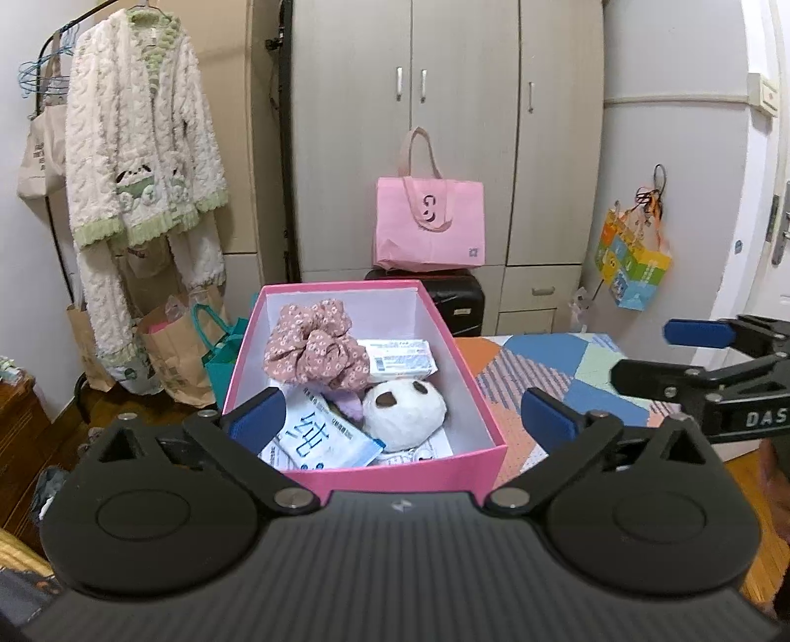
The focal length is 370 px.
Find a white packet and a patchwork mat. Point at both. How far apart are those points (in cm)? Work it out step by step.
White packet: pixel (399, 357), depth ≈ 37.3 cm
Patchwork mat: pixel (569, 356), depth ≈ 52.1 cm
Gap in the image plane ≈ 26.2 cm
Depth gap = 52.1 − 37.3 = 14.8 cm
Straight-line distance = √(gap in the image plane² + depth gap²) = √(26.2² + 14.8²) = 30.1 cm
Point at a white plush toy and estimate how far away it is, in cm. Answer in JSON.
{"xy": [402, 410], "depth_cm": 33.3}
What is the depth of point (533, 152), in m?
1.087
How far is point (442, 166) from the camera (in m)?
1.078
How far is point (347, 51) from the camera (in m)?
0.888
